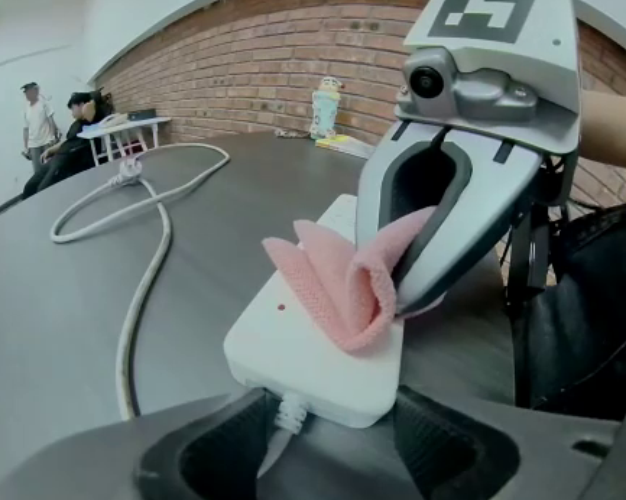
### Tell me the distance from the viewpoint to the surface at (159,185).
Close to 12.2 inches.

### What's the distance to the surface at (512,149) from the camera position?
The surface at (512,149) sits about 3.7 inches away.

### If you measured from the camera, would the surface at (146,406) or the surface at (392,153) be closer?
The surface at (146,406) is closer to the camera.

